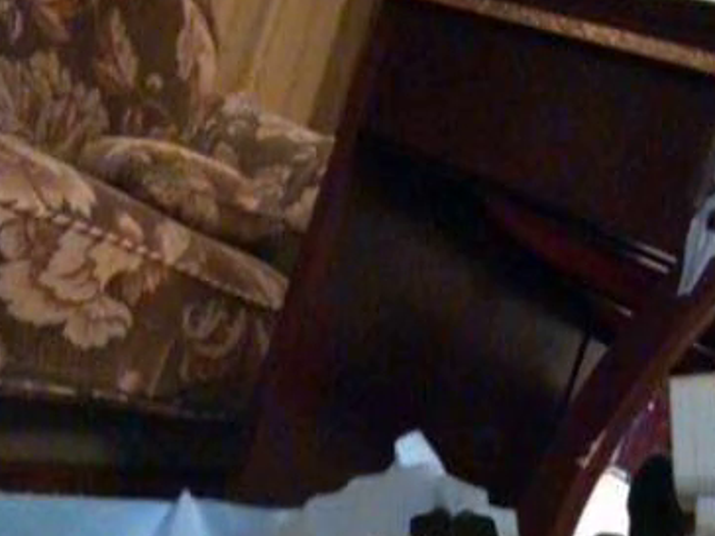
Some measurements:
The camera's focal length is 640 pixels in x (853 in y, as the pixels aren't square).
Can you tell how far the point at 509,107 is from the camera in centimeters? 64
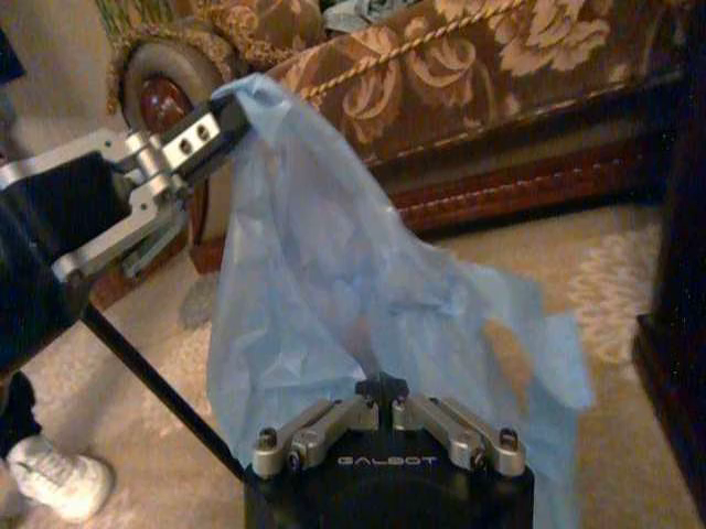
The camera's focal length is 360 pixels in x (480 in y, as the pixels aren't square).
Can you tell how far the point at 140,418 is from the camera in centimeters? 92
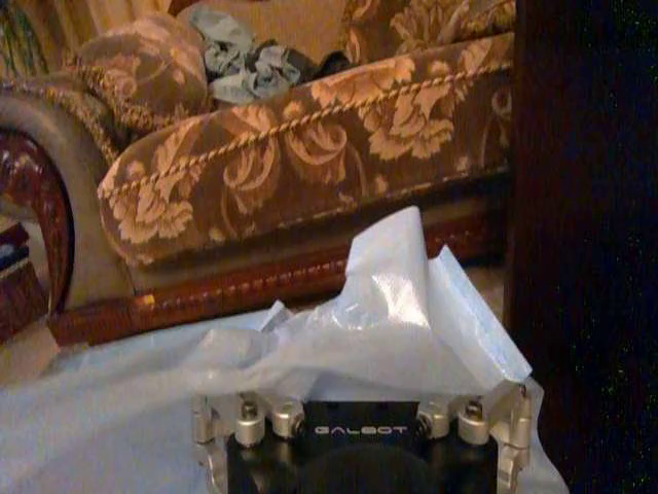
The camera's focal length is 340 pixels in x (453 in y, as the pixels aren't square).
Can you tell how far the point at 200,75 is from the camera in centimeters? 106
